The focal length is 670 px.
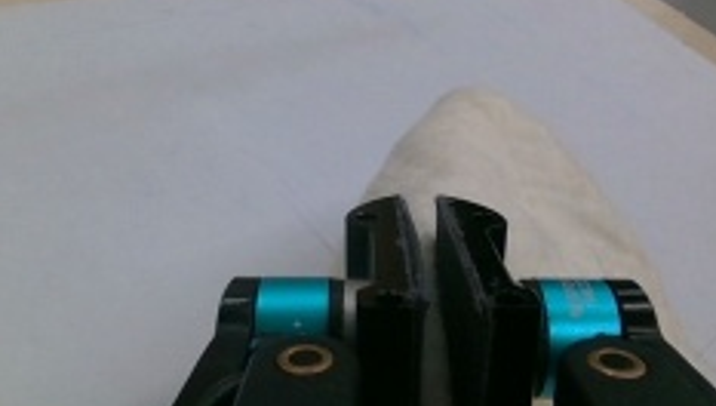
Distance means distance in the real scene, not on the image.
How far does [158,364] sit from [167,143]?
0.091 metres

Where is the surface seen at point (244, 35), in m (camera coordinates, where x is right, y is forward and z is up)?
(-0.051, 0.303, 0.075)

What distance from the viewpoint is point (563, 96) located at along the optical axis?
344 millimetres

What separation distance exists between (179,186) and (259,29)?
0.113m

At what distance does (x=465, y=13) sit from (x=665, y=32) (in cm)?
15.4

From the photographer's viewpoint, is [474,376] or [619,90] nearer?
[474,376]

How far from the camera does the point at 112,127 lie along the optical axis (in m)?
0.239

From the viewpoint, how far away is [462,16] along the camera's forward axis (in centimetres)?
37.6

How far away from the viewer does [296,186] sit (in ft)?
0.798

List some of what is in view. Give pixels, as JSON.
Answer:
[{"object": "cloth", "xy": [499, 146]}]

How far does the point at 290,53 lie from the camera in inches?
11.91

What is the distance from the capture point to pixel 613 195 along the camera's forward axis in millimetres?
295

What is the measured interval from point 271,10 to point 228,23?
27 mm

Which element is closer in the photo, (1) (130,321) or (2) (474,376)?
(2) (474,376)

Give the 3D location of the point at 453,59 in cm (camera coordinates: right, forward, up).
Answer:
(4.8, 34.0, 7.2)

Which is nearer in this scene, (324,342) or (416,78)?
(324,342)

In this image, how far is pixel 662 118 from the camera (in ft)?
1.174

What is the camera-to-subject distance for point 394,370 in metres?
0.079
